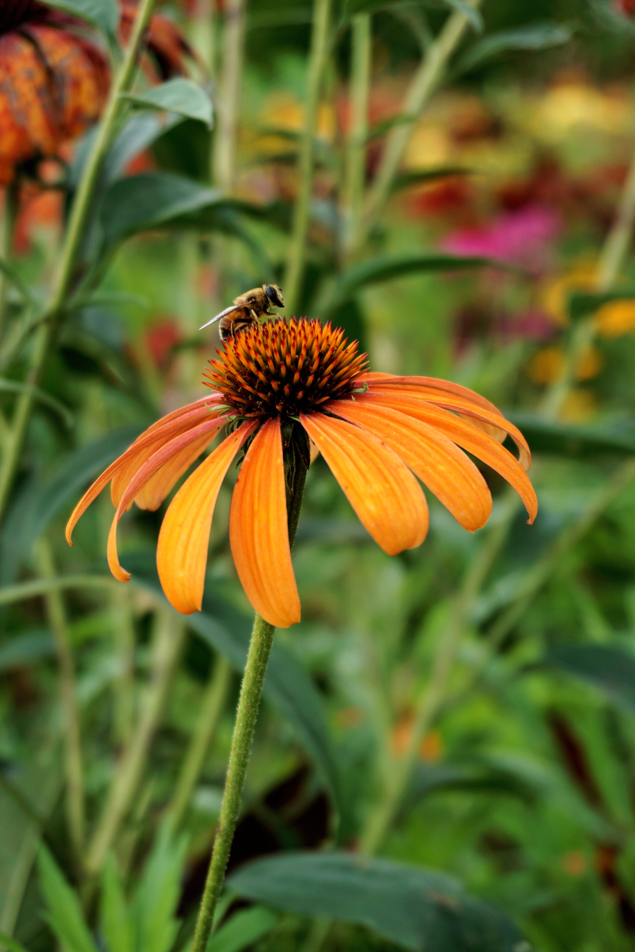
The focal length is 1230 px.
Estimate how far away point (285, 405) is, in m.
0.256
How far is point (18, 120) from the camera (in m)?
0.318
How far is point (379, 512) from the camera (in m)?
0.220
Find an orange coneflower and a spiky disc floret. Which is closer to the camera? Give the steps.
Orange coneflower: at (344, 436), depth ≈ 23.7 cm
Spiky disc floret: at (286, 368), depth ≈ 26.2 cm
Comparison: 23.7 < 26.2
Answer: orange coneflower
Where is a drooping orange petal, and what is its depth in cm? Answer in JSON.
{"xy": [264, 531], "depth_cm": 22.3}
